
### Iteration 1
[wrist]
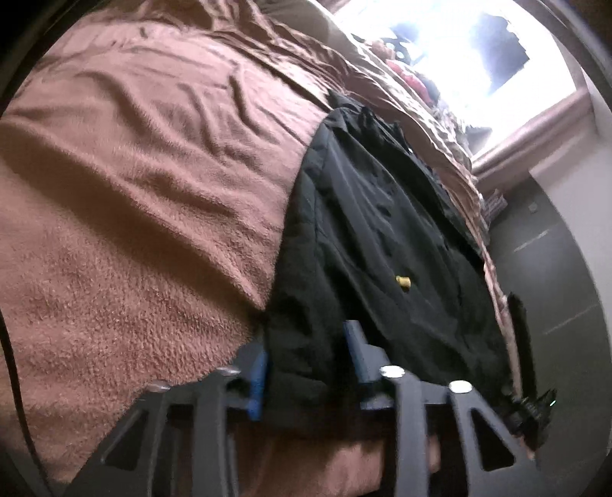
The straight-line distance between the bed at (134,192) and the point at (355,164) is 23.7 cm.

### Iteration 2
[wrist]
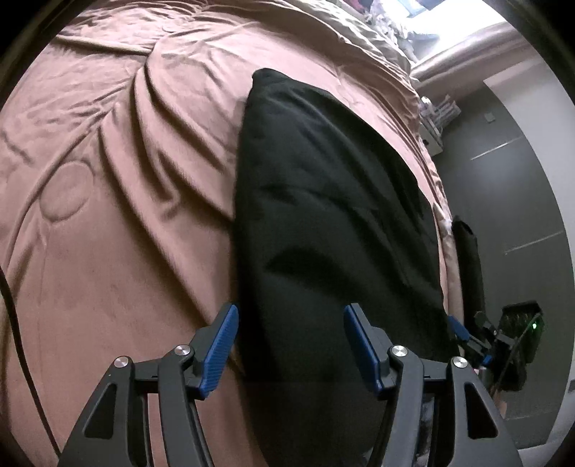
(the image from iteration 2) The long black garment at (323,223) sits 15.4 cm from the camera.
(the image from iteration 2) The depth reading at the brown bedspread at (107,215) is 11.6 cm.
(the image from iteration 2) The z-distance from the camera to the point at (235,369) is 13.6 cm.
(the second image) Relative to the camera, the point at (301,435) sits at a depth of 9.6 cm.
